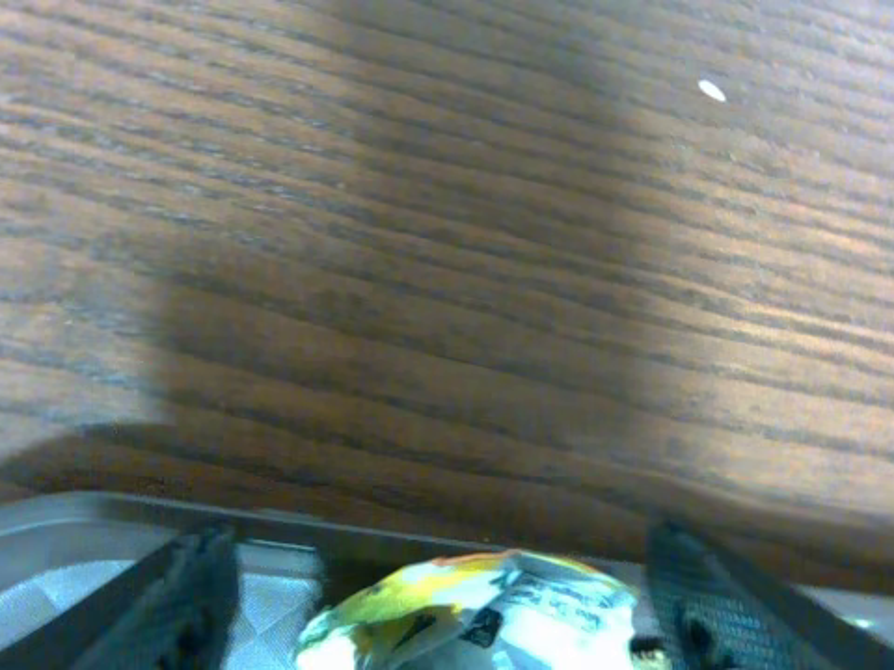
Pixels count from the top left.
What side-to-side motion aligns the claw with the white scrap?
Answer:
For the white scrap: 65 mm to the right.
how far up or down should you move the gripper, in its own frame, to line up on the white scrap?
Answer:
Go 63 mm up.
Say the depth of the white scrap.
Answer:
The depth is 142 mm.
